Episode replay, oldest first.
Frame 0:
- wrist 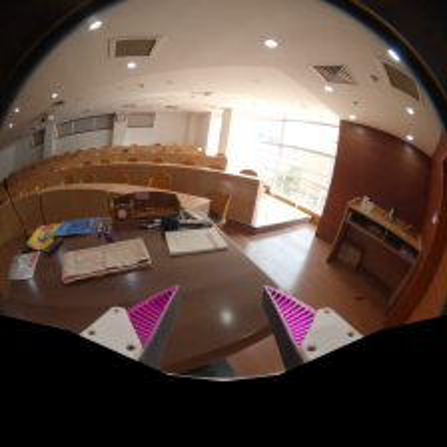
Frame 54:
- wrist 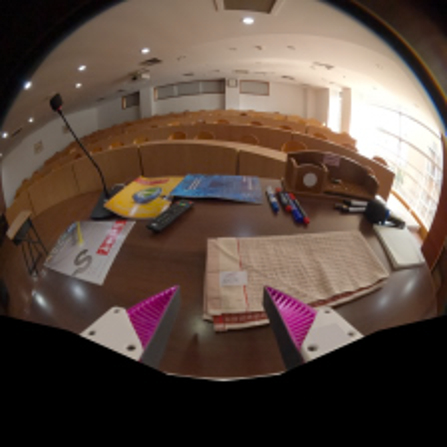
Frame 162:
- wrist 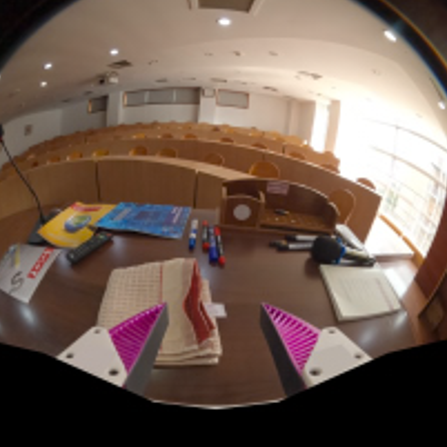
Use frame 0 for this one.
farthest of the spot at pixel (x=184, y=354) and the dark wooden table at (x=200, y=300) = dark wooden table at (x=200, y=300)
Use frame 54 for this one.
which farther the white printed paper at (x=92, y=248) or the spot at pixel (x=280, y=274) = white printed paper at (x=92, y=248)
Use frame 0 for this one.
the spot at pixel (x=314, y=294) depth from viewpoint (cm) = 184
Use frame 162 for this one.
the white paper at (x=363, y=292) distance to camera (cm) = 38
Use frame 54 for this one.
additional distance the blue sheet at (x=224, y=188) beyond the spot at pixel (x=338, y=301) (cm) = 34
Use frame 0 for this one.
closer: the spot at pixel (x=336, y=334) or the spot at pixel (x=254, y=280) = spot at pixel (x=336, y=334)
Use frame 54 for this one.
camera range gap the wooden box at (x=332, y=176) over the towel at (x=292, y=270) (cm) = 30
